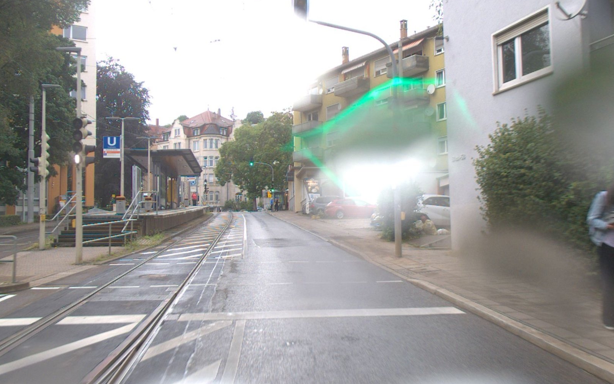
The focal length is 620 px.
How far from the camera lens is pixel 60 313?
28.1 ft

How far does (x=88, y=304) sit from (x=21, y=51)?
27586mm

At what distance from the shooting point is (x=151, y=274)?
504 inches

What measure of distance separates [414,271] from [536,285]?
295 cm

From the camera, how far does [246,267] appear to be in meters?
14.0

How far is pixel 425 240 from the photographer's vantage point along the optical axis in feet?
65.7

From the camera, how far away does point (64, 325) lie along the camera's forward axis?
24.9 ft

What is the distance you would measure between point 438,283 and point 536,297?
6.00 feet

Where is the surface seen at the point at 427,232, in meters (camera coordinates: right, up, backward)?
(4.30, -1.37, -21.92)

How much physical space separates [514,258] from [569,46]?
4.53 m

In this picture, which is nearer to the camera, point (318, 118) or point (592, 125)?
point (592, 125)

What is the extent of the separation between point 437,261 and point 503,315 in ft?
21.2

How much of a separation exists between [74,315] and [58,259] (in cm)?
877

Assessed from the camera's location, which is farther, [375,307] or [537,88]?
[537,88]

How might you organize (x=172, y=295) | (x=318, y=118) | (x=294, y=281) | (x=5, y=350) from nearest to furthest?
(x=5, y=350), (x=172, y=295), (x=294, y=281), (x=318, y=118)

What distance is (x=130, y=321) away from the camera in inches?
309

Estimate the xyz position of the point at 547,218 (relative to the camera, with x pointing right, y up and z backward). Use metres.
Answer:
(4.20, -0.44, -10.70)

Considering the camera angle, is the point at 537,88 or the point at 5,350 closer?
the point at 5,350

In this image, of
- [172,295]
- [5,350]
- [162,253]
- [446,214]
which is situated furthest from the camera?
[446,214]

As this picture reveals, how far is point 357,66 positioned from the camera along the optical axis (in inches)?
2417

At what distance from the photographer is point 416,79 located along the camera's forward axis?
55586mm

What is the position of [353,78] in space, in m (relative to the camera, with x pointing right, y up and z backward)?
(4.55, 10.60, -60.32)

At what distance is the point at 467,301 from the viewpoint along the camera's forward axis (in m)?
8.68
